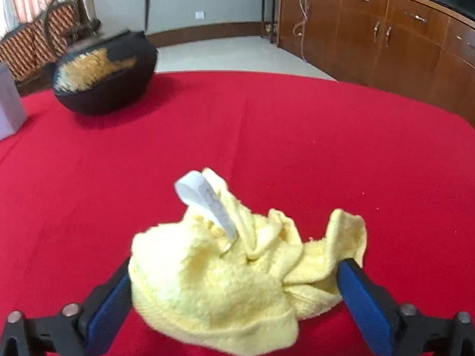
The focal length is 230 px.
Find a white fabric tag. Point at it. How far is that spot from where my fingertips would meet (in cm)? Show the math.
Where the fingertips would meet: pixel (237, 255), depth ≈ 13.1 cm
White fabric tag: pixel (207, 201), depth ≈ 8.2 cm
Ahead = object depth - fingertip depth = 8.2 - 13.1 = -4.9 cm
Right of the fingertips ≈ -1.1 cm
Down from the fingertips ≈ -3.2 cm
Total distance = sqrt(ahead^2 + right^2 + down^2) = sqrt((-4.9)^2 + (-1.1)^2 + (-3.2)^2) = 6.0 cm
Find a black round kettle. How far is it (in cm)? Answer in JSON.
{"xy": [104, 82], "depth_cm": 20.3}
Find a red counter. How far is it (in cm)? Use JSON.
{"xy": [283, 147], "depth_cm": 19.7}
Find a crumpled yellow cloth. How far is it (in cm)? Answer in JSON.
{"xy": [241, 277], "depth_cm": 7.7}
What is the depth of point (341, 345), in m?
0.097
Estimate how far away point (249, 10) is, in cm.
192.4
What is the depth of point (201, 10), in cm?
179.1
